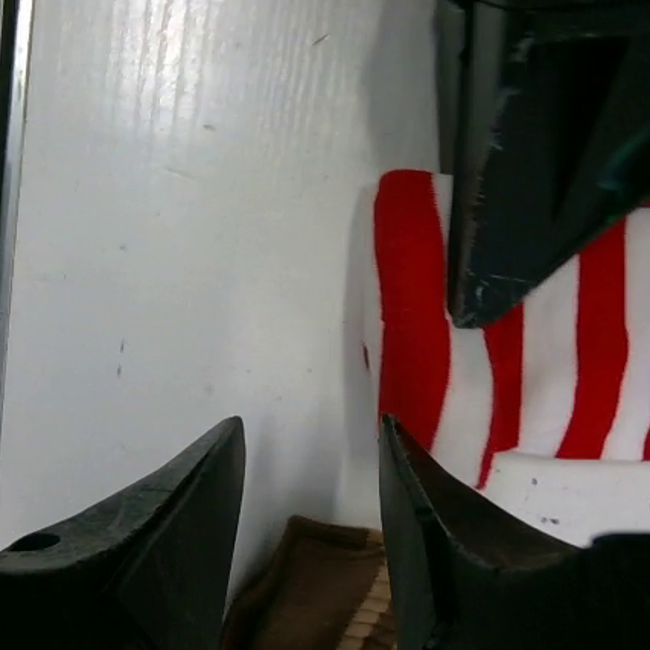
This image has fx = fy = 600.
[request] I need the red-and-white sock at [591, 346] at the brown-and-tan sock at [328, 629]. Do I move it left or right in the picture?
[reply] left
[request] gripper goes 7 centimetres forward, fingertips short of the red-and-white sock at [591, 346]? True or false?
[reply] false
[request] Given the brown-and-tan sock at [328, 629], is the red-and-white sock at [591, 346] down or up from it in the picture?
[reply] up
